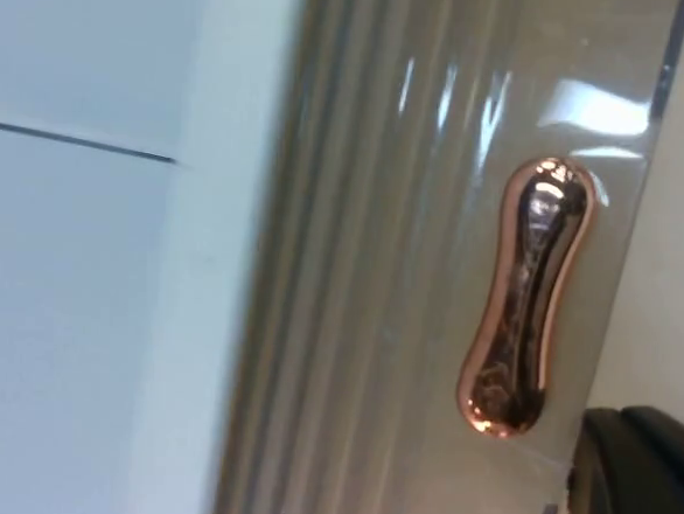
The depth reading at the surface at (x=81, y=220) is 401 millimeters.
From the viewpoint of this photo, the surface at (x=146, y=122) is 408 millimeters away.
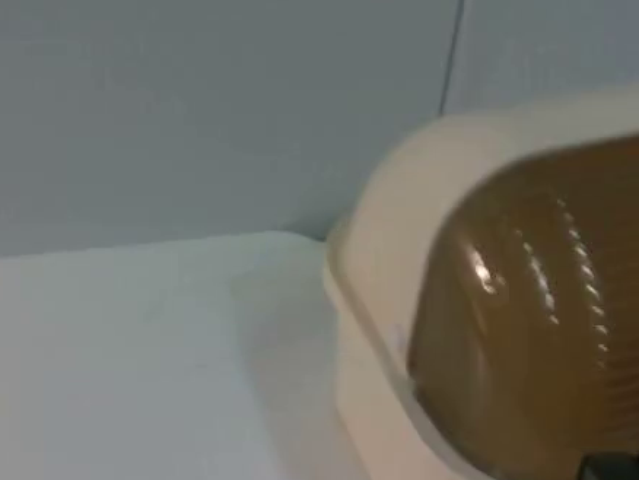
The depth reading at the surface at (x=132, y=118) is 683 millimeters.
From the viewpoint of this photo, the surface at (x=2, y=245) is 725 millimeters away.
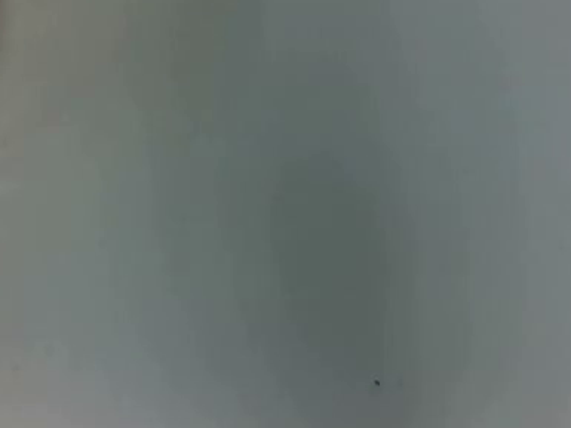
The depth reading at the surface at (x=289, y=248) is 377 millimeters.
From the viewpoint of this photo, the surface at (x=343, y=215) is 381 millimeters away.
